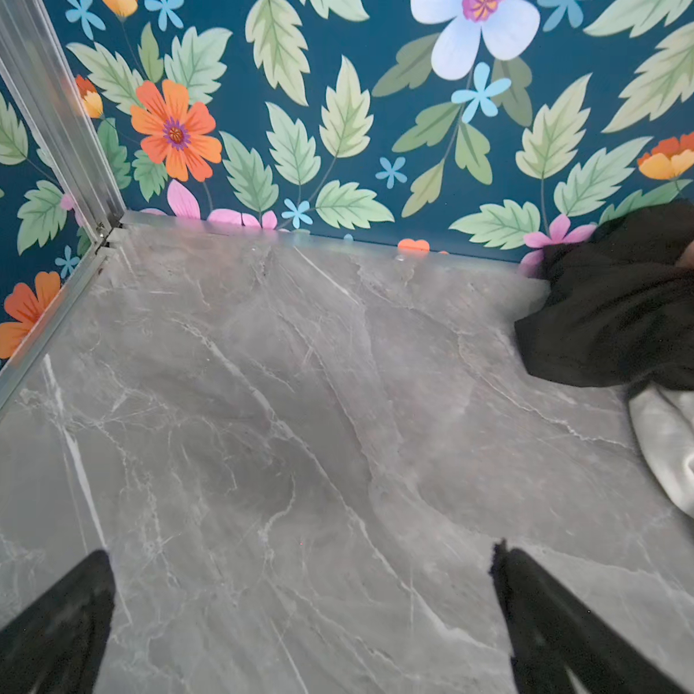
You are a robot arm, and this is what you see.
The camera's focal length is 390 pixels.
What is the distance that the fingertips are from the black garment at pixel (623, 326)? Reply in plain English.
Answer:
Distance from the fingertips to the black garment at pixel (623, 326): 31 cm.
